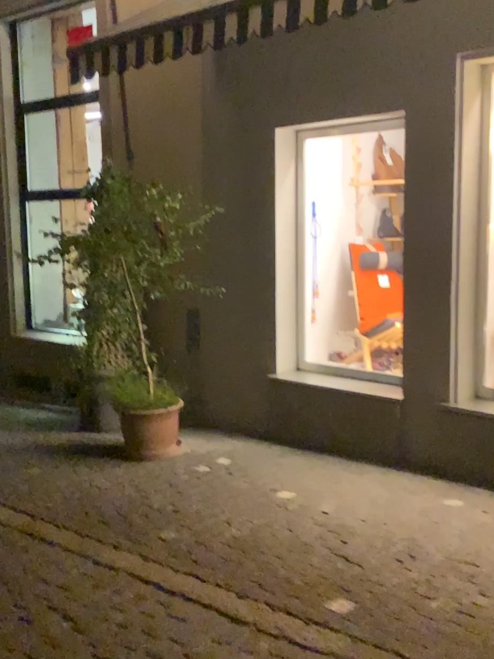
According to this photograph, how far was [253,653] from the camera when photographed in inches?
129

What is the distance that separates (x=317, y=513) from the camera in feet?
15.4

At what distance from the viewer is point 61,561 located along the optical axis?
13.9 feet

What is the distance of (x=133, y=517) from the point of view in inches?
188

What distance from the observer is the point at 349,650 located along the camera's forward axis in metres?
3.26

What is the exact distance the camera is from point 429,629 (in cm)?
339

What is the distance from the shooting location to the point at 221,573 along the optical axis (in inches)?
157

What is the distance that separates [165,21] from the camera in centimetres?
476

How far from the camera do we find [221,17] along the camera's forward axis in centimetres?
442
